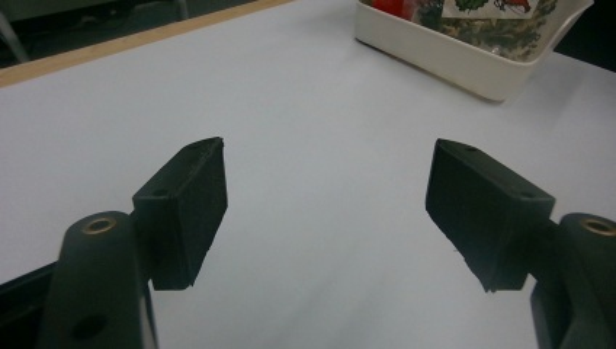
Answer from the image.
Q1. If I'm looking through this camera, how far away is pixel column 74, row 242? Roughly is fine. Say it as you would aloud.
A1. sixty-four millimetres

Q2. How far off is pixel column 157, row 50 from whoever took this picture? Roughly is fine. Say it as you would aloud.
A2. three hundred sixty-five millimetres

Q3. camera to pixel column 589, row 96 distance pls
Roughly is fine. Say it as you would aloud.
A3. three hundred eighty-seven millimetres

